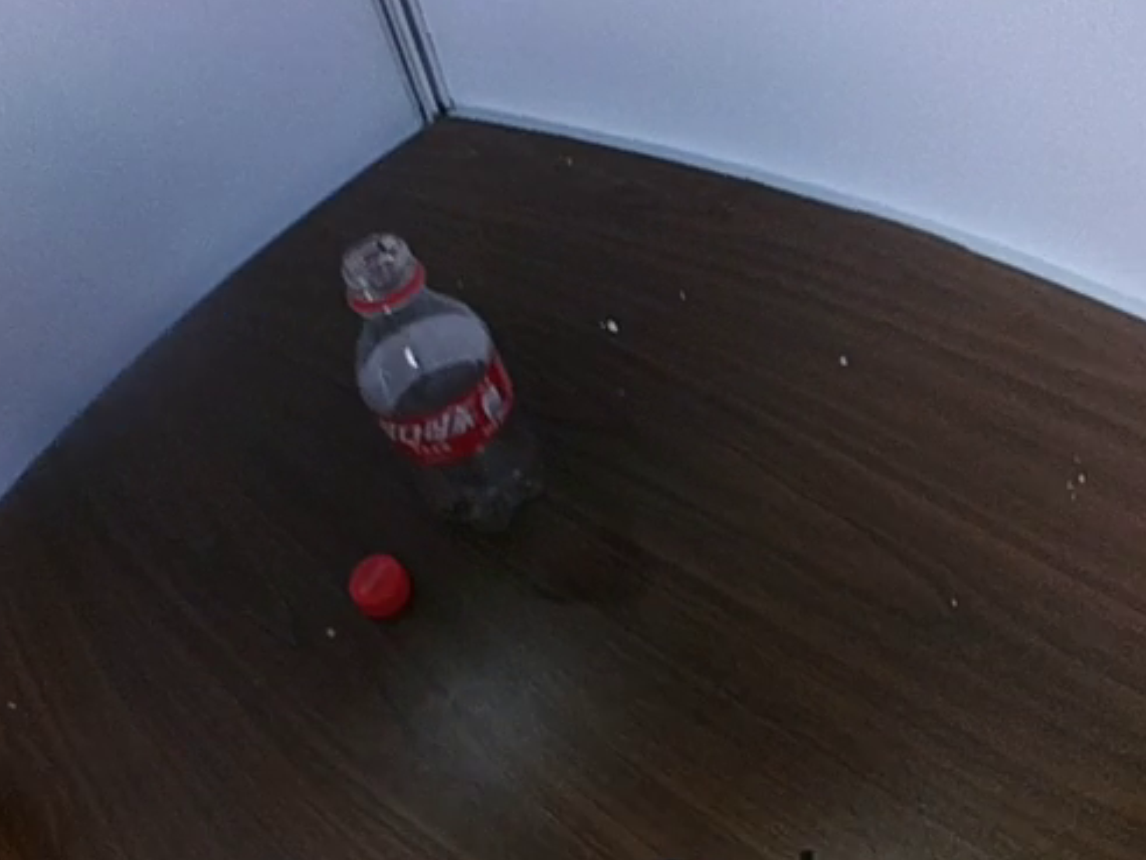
Shooting from very close at one fixed distance, which of the red cap located at (378,586) or the small bottle located at (429,369) would need fewer photos stitched together to cover all of it?
the red cap
If a lidar swept both from the same distance, which of the small bottle located at (429,369) or the red cap located at (378,586) would it hit with more beams?
the small bottle
To tow the red cap located at (378,586) toward the nearer side edge of the picture, do you pull it right?
no
